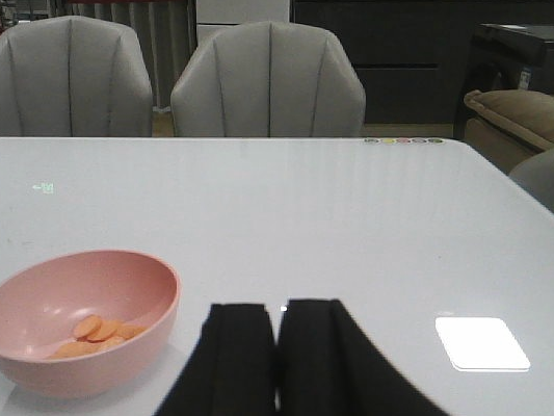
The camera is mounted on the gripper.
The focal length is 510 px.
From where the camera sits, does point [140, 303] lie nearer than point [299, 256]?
yes
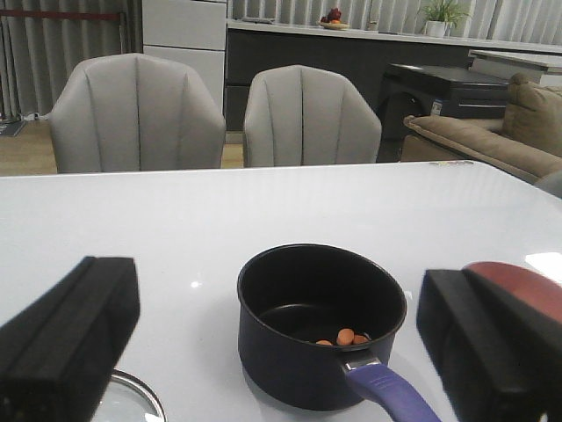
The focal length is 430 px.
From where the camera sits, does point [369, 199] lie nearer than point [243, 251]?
no
